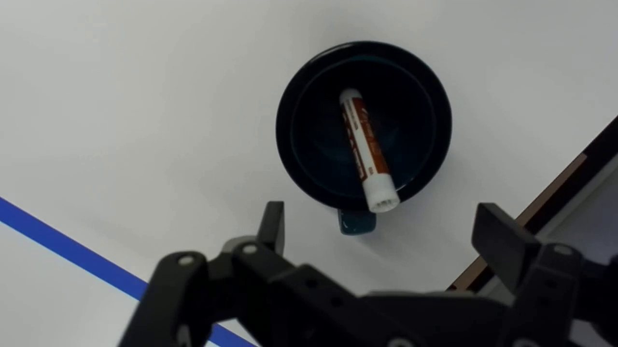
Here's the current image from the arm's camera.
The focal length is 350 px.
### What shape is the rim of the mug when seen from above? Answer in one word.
Round

### Tell me: the spot at (367,198) or the spot at (197,20), which is nearer the camera?
the spot at (367,198)

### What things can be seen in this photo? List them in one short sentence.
There is a dark mug with a white and brown tube-shaped object in it, a blue stripe on a white surface, black gripper fingers, and a dark-edged object at the right.

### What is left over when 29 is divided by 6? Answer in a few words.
A remainder of 5

### How far is the marker at (366,140) from where the picture was taken, in inches?
approx. 8.5 inches

### What depth would a depth sensor at the camera report for the spot at (560,63), in inches?
approx. 10.8 inches

### need distance the spot at (197,20) to the marker at (366,140)
I need it in inches.
approx. 6.6 inches

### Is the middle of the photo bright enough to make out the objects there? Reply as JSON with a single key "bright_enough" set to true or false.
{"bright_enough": true}

